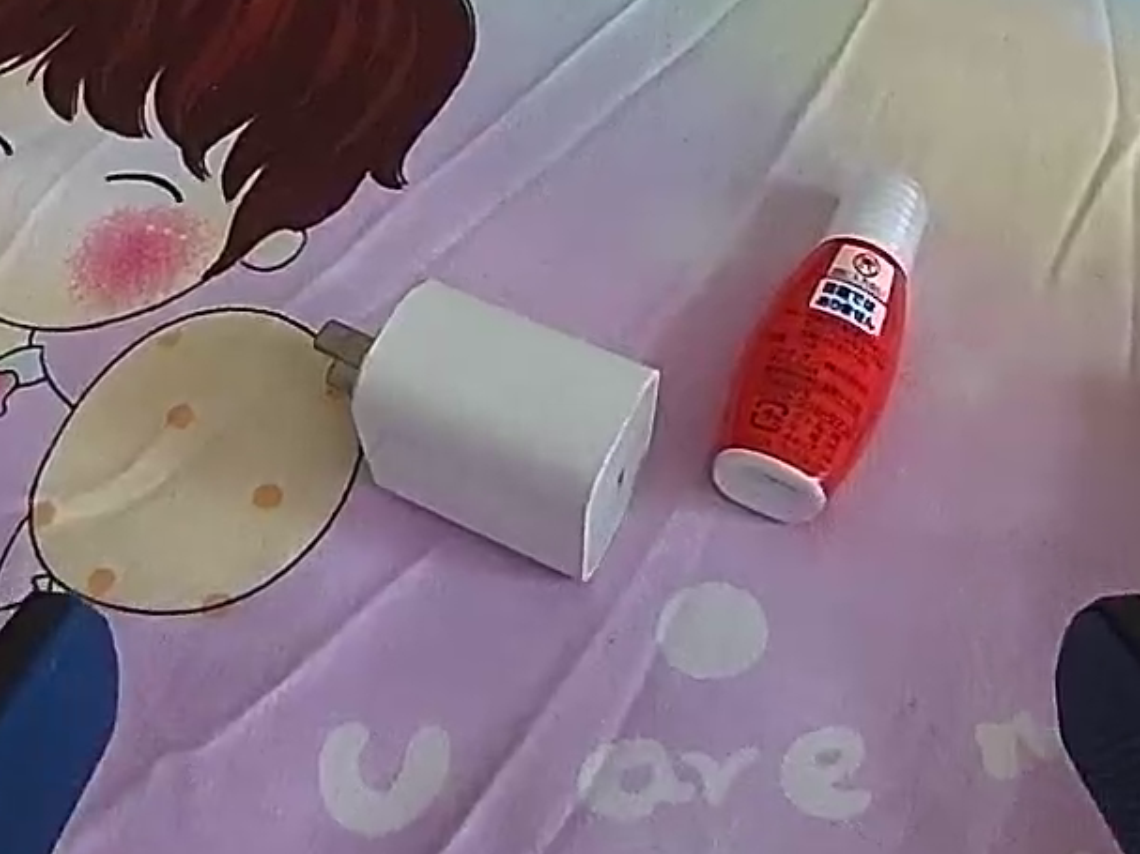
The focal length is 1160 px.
the small red glue bottle physical width	2.6 cm
the small red glue bottle z distance from camera	20.0 cm
depth to the white charger	17.0 cm
